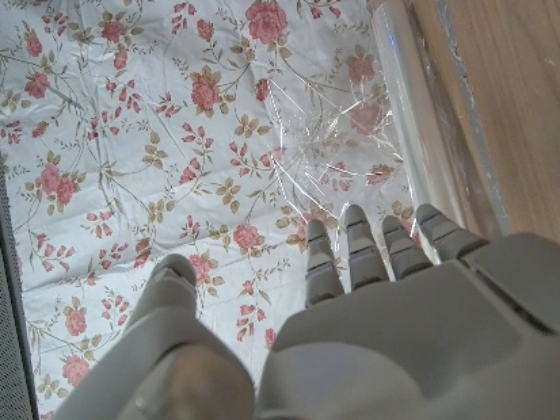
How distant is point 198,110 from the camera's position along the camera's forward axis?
64.1cm

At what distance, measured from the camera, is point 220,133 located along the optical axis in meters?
0.63

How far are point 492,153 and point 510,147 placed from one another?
1.14 inches

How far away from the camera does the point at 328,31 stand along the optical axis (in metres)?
0.57

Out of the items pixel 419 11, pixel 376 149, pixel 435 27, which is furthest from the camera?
pixel 376 149

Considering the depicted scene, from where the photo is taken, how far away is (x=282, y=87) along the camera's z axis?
0.60 metres

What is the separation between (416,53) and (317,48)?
31.6 centimetres

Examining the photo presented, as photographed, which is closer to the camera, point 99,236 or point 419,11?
point 419,11

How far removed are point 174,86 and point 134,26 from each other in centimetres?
15.2

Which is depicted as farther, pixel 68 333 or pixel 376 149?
pixel 68 333

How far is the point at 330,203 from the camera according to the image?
54.8 centimetres

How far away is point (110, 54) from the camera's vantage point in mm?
687

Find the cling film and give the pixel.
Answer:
[403, 84]

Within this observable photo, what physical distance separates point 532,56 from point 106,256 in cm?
74.7

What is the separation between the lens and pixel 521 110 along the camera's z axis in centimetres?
17.5

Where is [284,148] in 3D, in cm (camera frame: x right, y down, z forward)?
(1.2, -11.1, 59.5)

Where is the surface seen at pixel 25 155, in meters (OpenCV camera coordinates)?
(-0.553, -0.112, 0.753)

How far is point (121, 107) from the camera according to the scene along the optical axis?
68.5 cm
